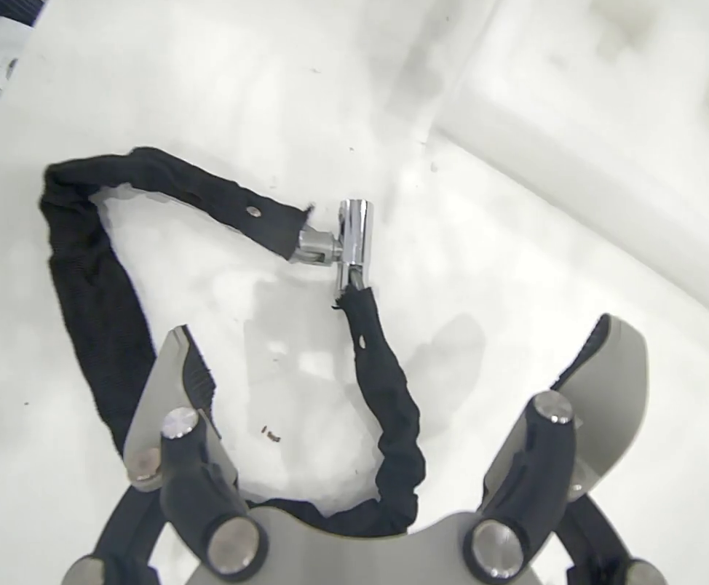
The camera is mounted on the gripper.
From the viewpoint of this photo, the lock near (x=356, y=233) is 0.19 m away.
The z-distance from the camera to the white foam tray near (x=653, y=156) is 0.18 m.
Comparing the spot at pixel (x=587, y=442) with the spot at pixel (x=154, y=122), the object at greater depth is the spot at pixel (x=154, y=122).
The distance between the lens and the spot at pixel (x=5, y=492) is 0.18 m.
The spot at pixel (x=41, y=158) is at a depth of 0.19 m.
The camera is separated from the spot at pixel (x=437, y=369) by 0.20 m.
